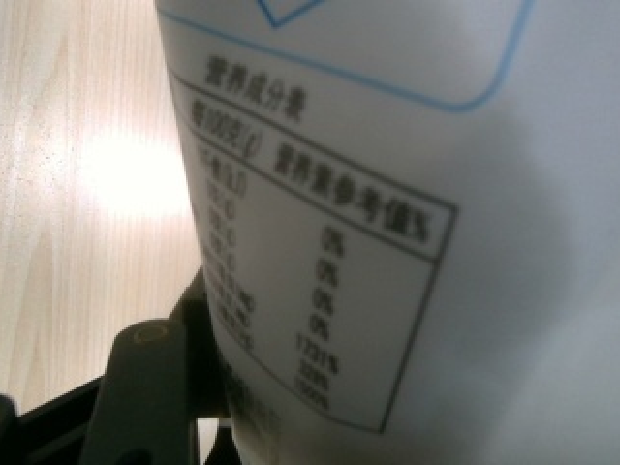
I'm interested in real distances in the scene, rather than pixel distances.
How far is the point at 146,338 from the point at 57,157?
14.6cm

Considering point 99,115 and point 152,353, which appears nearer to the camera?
point 152,353

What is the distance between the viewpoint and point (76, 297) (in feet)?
0.686

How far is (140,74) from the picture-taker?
263 mm

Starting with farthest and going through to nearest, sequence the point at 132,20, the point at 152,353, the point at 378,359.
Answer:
1. the point at 132,20
2. the point at 152,353
3. the point at 378,359

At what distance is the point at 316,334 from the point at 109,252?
213 millimetres

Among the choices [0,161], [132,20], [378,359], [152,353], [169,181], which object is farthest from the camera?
[169,181]

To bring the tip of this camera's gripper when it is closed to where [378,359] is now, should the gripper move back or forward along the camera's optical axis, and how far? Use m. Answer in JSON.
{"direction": "back", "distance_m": 0.056}

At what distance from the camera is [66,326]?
202 mm

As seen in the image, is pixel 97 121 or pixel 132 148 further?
pixel 132 148

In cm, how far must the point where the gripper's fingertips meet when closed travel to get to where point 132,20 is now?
22.2

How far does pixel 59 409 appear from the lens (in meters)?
0.073

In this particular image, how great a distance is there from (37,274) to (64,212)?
32mm

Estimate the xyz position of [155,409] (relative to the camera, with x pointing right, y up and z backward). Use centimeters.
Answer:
(-2.3, -2.7, -6.3)

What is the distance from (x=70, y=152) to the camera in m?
0.198

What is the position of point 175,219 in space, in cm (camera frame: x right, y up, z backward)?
(-10.7, 1.0, -33.4)

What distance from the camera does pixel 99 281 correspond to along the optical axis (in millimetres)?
229

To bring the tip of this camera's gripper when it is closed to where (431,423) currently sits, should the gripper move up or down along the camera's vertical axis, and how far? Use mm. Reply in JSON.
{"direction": "down", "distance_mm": 20}

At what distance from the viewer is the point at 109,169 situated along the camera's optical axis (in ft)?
0.766

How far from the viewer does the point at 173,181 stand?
0.327 metres

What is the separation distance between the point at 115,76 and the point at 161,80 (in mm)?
62

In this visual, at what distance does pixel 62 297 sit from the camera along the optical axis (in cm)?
19.9

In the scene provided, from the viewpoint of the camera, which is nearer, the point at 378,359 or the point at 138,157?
the point at 378,359

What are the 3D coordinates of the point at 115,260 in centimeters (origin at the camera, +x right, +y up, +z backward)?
(-11.4, -1.6, -24.5)

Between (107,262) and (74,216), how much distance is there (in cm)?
4.2

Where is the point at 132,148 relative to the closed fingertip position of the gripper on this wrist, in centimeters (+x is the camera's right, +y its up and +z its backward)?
(-11.8, 5.9, -14.6)

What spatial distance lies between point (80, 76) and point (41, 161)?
5.2 centimetres
